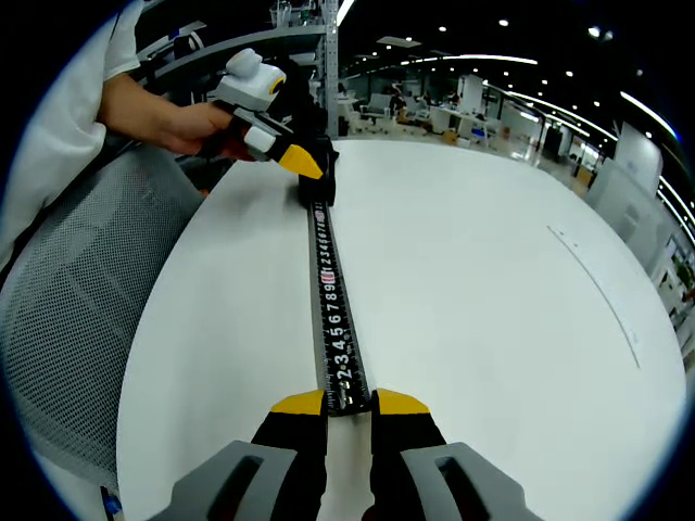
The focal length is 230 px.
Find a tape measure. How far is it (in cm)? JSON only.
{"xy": [345, 390], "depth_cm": 11.0}
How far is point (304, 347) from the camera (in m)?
0.149
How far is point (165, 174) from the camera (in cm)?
25.2
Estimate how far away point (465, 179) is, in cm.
37.6
